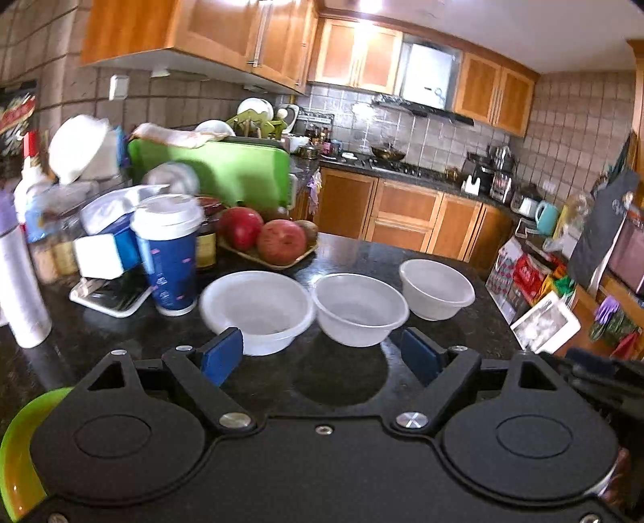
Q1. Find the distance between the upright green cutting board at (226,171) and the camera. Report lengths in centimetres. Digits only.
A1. 62.3

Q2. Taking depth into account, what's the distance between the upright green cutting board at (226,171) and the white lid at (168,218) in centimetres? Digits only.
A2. 36.0

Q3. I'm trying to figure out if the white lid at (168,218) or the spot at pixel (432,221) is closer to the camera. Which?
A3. white lid at (168,218)

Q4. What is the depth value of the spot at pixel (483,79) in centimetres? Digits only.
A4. 213.9

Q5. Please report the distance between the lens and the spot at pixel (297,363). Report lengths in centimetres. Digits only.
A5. 34.2

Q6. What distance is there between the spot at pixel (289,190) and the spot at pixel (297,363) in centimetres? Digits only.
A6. 41.9

